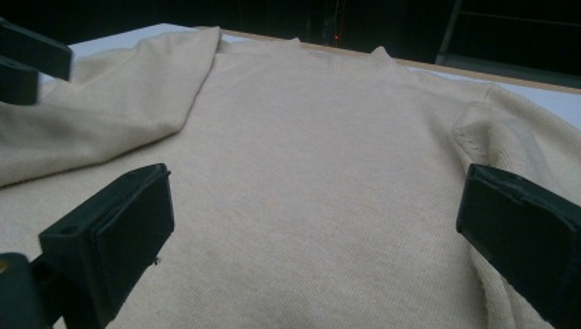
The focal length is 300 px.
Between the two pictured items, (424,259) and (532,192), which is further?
(424,259)

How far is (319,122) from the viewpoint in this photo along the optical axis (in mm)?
274

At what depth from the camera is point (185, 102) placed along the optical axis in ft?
0.997

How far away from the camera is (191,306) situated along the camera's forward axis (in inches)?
5.25

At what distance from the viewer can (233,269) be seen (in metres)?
0.149

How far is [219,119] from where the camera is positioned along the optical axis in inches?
10.84

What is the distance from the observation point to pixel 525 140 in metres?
0.189

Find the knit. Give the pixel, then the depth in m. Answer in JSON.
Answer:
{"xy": [308, 199], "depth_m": 0.192}

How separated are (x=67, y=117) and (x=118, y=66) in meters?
0.149

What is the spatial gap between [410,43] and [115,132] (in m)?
1.617

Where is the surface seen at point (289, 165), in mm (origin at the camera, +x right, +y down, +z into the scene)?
(0, 1, 221)

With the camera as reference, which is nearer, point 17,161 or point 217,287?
point 217,287

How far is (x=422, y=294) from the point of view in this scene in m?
0.138

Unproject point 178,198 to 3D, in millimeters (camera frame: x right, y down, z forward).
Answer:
(-71, 22, 191)

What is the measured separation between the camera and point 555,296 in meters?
0.063

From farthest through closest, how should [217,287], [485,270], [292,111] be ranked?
[292,111] > [217,287] > [485,270]

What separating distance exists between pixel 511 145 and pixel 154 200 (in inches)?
7.51

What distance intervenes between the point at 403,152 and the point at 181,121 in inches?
7.56
